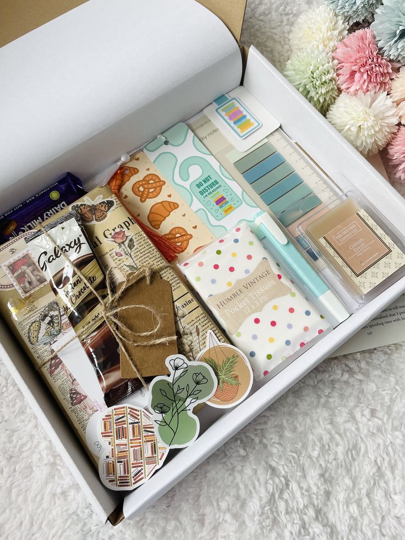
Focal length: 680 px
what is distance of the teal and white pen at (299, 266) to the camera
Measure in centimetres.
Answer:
54.9 centimetres, roughly.
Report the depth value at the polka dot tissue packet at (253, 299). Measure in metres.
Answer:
It's 0.531 metres away.
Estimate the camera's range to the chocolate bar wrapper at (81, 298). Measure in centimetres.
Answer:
Close to 51.5 centimetres.
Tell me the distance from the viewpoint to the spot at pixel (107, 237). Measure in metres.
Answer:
Estimated at 0.535 metres.
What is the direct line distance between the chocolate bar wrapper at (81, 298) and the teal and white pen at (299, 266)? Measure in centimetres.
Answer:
Looks like 17.5 centimetres.
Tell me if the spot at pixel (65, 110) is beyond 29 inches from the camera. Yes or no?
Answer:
no
